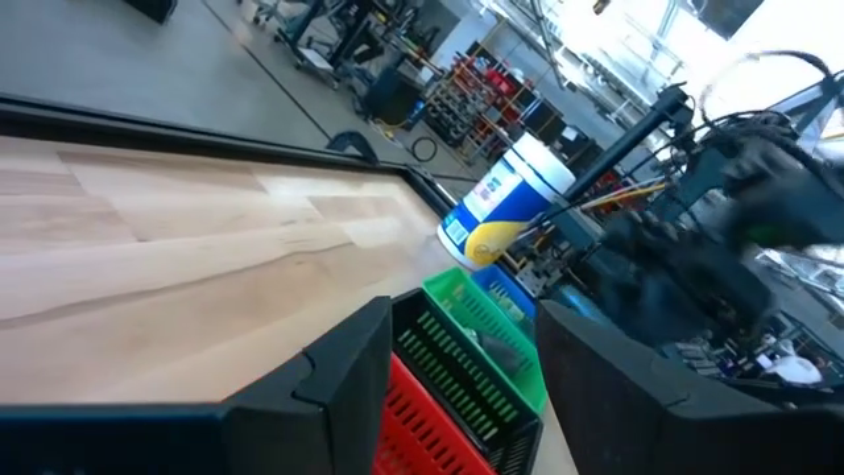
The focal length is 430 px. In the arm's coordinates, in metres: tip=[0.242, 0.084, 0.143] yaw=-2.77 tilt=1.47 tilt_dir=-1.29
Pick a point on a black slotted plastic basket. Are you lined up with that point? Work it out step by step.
Black slotted plastic basket: pixel (496, 420)
Spot straight below the gripper: below the picture
Gap right in the picture ≈ 0.186 m
Gap up in the picture ≈ 0.160 m
Picture right, in the arm's axes = (cos(yaw), sin(yaw)) = (cos(-2.77), sin(-2.77)) = (-0.932, -0.363)
Picture up, in the arm's axes = (-sin(yaw), cos(yaw)) = (0.363, -0.932)
Move = gap right · picture right + gap up · picture up = 0.186 · (-0.932, -0.363) + 0.160 · (0.363, -0.932) = (-0.115, -0.217) m
New position = tip + move = (0.242, 0.084) + (-0.115, -0.217) = (0.127, -0.133) m
Distance to move = √((-0.115)² + (-0.217)²) = 0.246 m
Lined up (within 0.02 m)? 0.246 ≥ 0.02, so no
